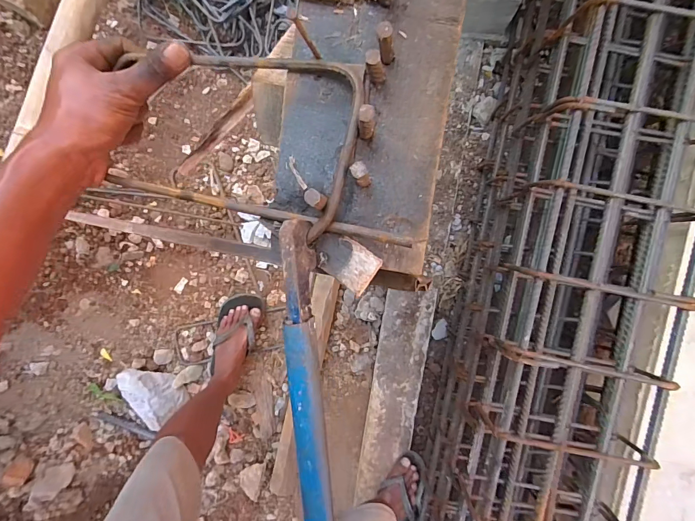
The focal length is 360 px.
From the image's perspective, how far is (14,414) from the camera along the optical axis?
917 millimetres

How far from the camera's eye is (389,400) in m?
0.99

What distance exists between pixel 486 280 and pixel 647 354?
0.987 feet

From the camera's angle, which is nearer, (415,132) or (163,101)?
(415,132)

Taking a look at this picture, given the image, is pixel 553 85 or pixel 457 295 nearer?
pixel 553 85

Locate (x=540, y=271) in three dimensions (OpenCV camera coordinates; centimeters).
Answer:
(27.8, 1.6, 52.6)

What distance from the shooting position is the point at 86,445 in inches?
39.93

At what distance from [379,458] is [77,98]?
1.02 metres

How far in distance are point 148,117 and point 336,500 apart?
3.982 feet

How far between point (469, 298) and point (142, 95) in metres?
0.73

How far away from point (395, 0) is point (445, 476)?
0.82 metres

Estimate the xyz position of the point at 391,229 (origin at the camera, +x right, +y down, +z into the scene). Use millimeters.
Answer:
(32, -23, 267)

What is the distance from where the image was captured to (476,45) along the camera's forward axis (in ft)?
3.21

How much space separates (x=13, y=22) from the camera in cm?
86.0

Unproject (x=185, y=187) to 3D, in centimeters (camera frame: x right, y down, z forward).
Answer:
(-45.1, -20.4, 101.8)

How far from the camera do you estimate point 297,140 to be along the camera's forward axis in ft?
0.89

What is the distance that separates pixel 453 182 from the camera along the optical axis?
97.1cm

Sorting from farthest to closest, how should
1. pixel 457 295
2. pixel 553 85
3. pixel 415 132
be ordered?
pixel 457 295 > pixel 553 85 > pixel 415 132

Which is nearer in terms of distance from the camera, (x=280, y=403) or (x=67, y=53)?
(x=67, y=53)

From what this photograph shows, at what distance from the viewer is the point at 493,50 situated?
3.270 ft

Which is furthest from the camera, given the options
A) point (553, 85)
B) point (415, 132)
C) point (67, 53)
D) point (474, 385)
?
point (474, 385)

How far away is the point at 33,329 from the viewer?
91.9 centimetres

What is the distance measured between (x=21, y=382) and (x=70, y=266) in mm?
311
